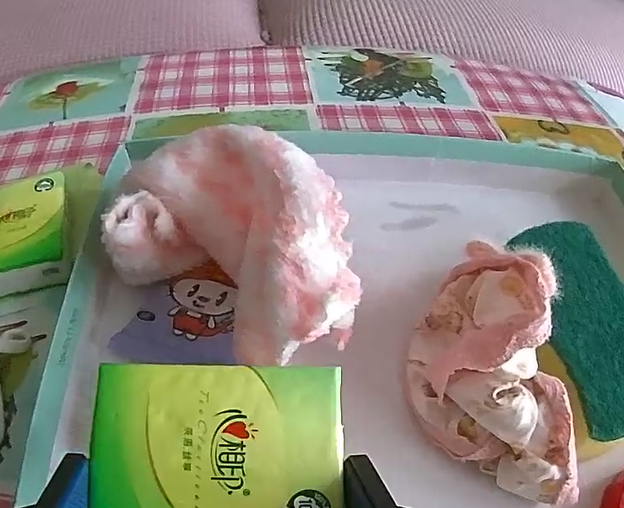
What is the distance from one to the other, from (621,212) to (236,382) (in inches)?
10.09

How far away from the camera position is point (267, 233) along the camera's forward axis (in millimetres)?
151

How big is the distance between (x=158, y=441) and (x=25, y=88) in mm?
358

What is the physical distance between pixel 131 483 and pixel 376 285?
14.5cm

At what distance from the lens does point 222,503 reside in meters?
0.10

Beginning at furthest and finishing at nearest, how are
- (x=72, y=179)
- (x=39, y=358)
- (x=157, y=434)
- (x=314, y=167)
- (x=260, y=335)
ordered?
(x=72, y=179)
(x=39, y=358)
(x=314, y=167)
(x=260, y=335)
(x=157, y=434)

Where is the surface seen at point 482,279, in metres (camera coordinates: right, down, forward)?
(0.064, 0.008, 0.176)

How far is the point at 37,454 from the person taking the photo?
5.38 inches

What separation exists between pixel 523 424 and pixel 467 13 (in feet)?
1.54

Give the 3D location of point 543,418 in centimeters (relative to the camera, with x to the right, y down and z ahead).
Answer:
(8.1, 5.1, 14.6)

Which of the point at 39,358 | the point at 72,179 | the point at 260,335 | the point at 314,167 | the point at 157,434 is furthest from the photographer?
the point at 72,179

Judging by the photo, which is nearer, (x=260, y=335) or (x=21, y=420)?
(x=260, y=335)

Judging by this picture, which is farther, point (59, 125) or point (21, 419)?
point (59, 125)

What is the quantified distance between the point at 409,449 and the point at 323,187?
99 mm

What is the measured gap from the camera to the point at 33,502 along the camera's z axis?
0.13 meters

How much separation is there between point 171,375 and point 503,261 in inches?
4.77

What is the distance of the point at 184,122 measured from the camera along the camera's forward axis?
0.30 meters

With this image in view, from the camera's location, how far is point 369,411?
0.592ft

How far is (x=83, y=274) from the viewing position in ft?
0.62

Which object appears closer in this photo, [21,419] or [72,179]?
[21,419]

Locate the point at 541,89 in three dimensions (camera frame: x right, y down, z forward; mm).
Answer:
(195, -141, 363)

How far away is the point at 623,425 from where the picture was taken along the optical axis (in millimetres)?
150

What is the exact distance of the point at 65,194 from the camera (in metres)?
0.25
